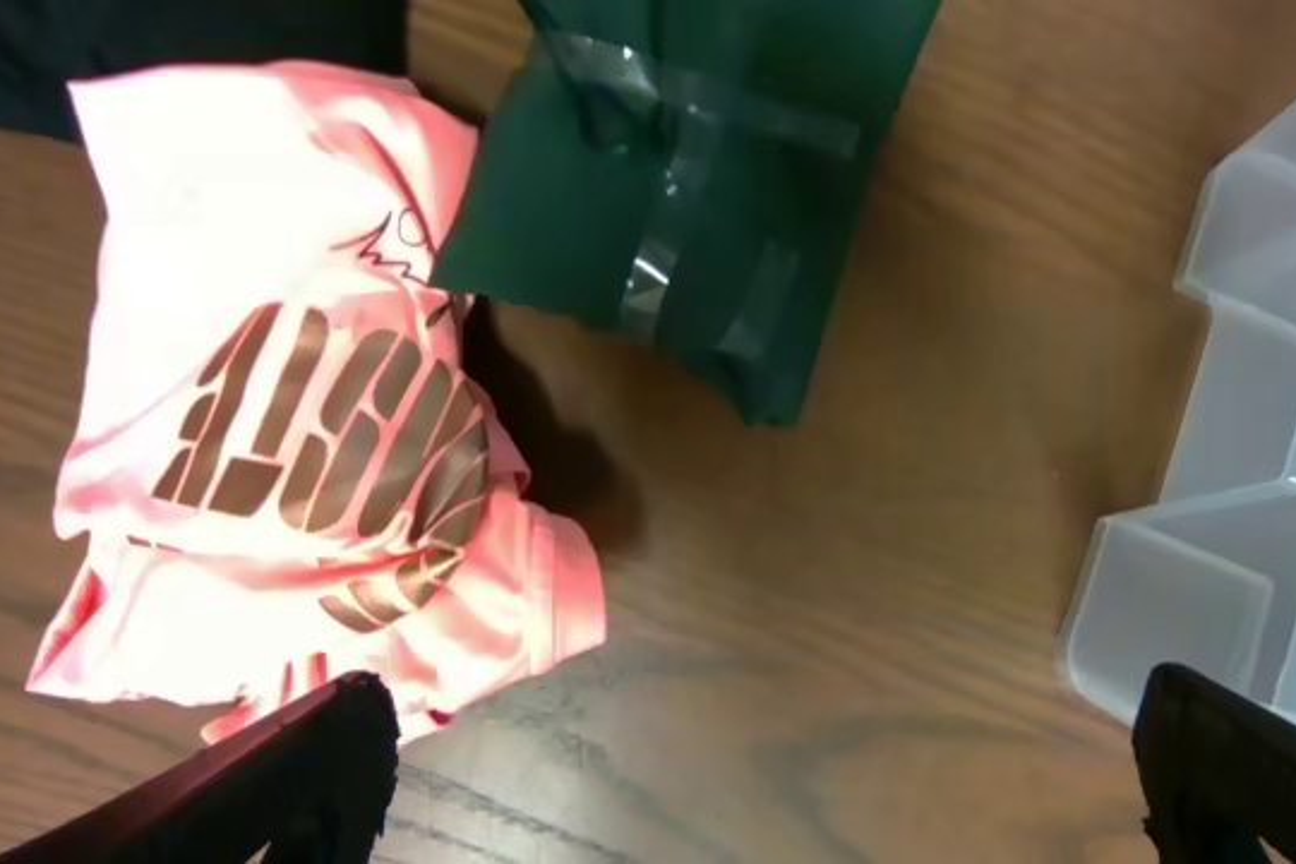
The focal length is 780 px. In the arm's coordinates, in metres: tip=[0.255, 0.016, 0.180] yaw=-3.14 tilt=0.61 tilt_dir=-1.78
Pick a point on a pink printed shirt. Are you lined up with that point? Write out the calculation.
Pink printed shirt: pixel (313, 457)
Spot straight below the gripper: (671, 597)
Offset right in the picture ~ -0.105 m
Offset up in the picture ~ 0.042 m
Picture right, in the arm's axes = (cos(yaw), sin(yaw)) = (cos(-3.14), sin(-3.14)) = (-1.000, -0.002)
Picture up, in the arm's axes = (-sin(yaw), cos(yaw)) = (0.002, -1.000)
Move = offset right * picture right + offset up * picture up = -0.105 * (-1.000, -0.002) + 0.042 * (0.002, -1.000) = (0.105, -0.042) m
Target = tip + move = (0.255, 0.016) + (0.105, -0.042) = (0.360, -0.026) m
Distance to move = sqrt(0.105**2 + (-0.042)**2) = 0.113 m
Lined up (within 0.02 m)? 0.113 >= 0.02, so no
